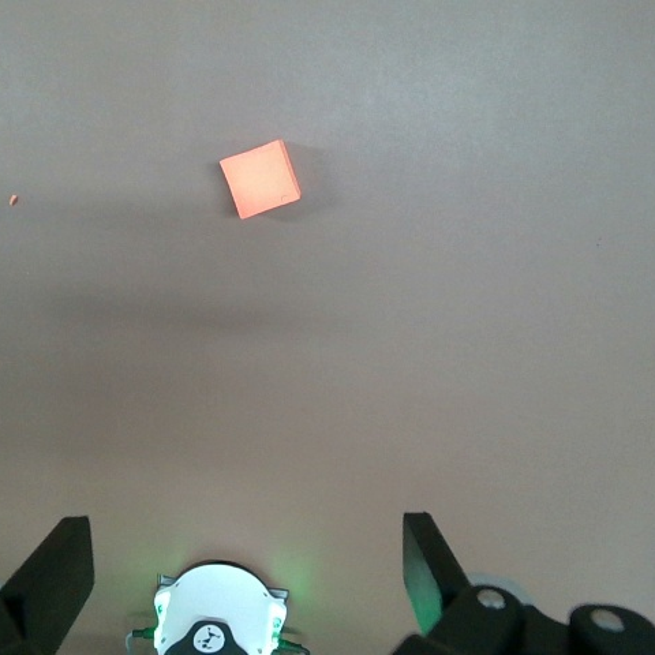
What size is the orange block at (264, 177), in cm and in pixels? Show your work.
Actual size: about 6.6 cm
Opposite edges: (230, 190), (293, 168)
Apparent size = sqrt((293 - 230)^2 + (190 - 168)^2) = 67 px
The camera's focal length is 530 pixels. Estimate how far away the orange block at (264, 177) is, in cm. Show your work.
Depth = focal length * actual size / apparent size = 530 * 6.6 / 67 = 52.2 cm
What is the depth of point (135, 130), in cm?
56.1
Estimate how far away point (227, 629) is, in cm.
65.5
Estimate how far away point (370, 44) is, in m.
0.52
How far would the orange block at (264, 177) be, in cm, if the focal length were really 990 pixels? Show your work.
Depth = focal length * actual size / apparent size = 990 * 6.6 / 67 = 97.5 cm
